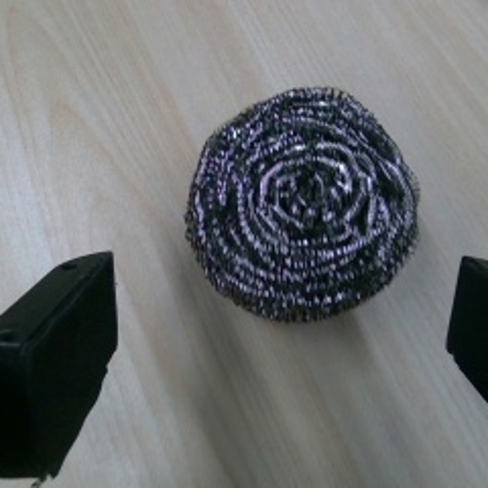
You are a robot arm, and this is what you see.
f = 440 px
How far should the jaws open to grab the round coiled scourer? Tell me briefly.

About 5.7 centimetres, judging by the image.

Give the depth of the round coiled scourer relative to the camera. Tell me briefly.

About 10.8 centimetres from the camera.

